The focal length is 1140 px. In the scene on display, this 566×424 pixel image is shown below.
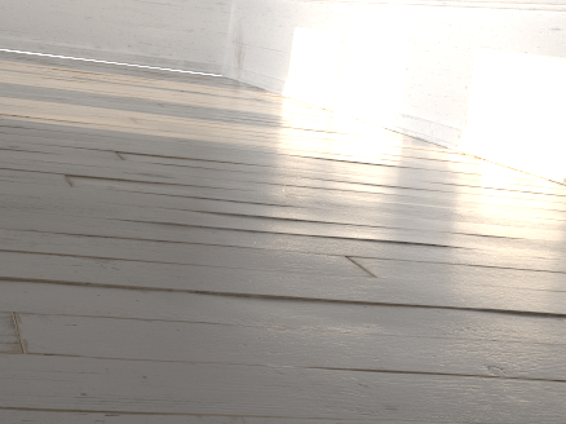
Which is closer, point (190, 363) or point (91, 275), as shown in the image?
point (190, 363)

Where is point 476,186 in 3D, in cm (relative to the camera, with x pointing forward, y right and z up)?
(327, 54, 7)

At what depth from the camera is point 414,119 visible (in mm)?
4867

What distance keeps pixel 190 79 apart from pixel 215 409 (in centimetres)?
589

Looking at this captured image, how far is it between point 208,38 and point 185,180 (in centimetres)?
547

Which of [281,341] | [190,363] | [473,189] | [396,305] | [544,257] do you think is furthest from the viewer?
[473,189]

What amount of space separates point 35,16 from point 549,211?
5.33 meters

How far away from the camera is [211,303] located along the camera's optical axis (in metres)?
1.54

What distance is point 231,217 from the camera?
221cm

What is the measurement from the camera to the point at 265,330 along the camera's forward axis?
1434 mm

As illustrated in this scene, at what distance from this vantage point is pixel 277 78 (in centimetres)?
680

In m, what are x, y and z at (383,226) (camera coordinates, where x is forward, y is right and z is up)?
(2.35, 0.20, -0.03)

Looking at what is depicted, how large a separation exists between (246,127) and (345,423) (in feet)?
10.1

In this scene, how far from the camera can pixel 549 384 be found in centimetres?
138

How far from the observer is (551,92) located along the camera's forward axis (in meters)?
3.87

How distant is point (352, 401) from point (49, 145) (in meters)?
1.84

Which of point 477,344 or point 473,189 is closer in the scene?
point 477,344

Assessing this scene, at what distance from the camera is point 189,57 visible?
793cm

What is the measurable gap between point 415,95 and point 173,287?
11.3 feet

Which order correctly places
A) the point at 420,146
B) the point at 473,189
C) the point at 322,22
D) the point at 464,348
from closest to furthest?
the point at 464,348 → the point at 473,189 → the point at 420,146 → the point at 322,22

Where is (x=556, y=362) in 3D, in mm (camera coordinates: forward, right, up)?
(1483, 340, -184)

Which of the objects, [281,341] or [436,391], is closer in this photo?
[436,391]

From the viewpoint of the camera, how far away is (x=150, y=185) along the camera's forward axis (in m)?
2.47
